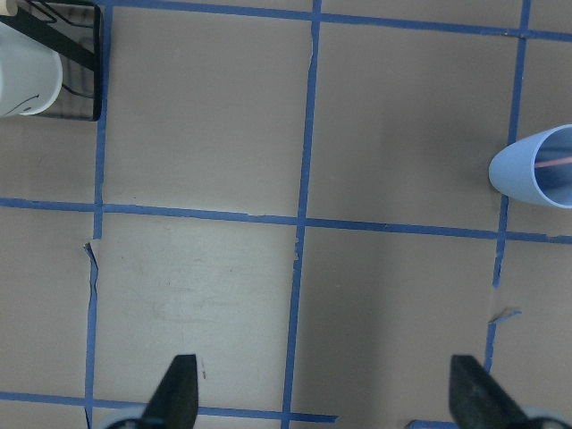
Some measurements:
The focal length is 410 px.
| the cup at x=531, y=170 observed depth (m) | 0.387 |
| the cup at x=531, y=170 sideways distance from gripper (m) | right 0.213 |
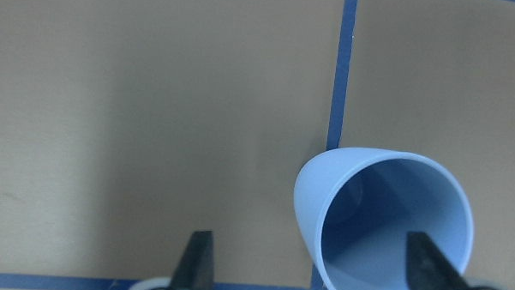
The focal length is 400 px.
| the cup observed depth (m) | 0.283 |
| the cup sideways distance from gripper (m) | right 0.047 |
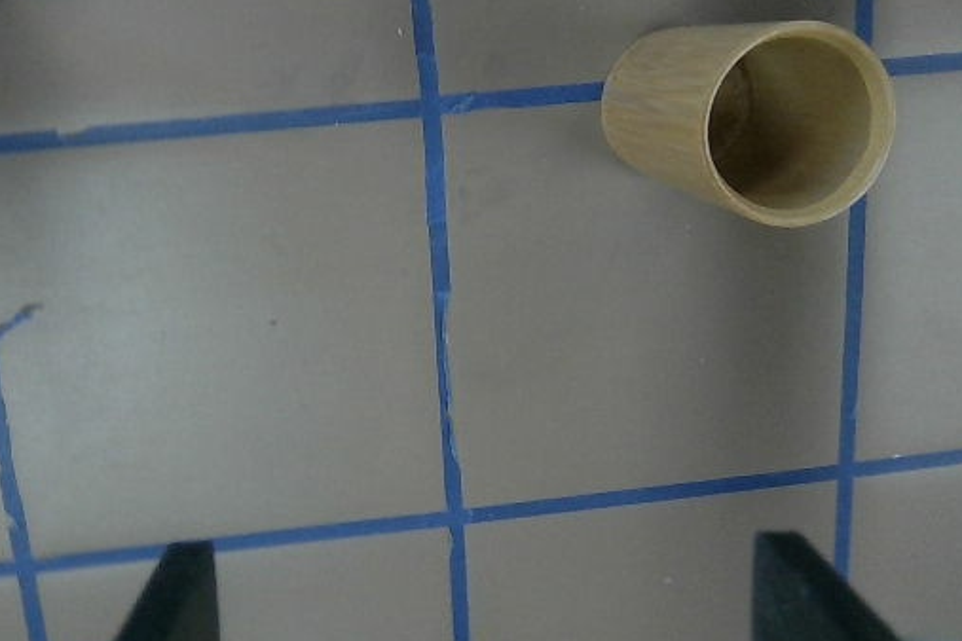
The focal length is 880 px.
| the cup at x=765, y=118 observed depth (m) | 0.442 |
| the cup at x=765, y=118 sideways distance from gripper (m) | right 0.163 |
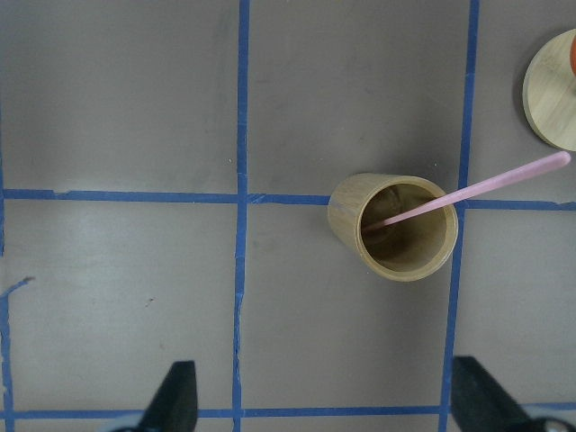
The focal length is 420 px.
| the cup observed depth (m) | 0.384 |
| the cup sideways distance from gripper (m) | right 0.093 |
